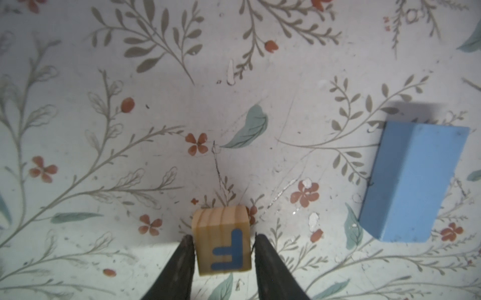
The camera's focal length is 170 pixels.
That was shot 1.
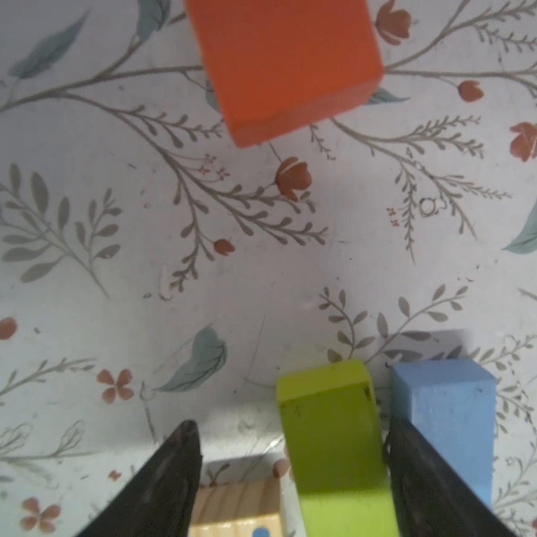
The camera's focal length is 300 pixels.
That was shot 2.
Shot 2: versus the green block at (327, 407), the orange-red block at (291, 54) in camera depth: closer
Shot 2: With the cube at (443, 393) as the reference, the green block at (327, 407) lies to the left in the picture.
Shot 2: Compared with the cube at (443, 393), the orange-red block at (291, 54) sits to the left in the photo.
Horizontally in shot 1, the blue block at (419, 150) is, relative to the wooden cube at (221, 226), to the right.
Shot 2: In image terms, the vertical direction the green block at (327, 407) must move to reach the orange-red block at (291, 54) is up.
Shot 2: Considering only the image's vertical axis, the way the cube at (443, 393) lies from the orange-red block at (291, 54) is down.
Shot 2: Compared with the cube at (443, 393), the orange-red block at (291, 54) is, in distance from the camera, closer.
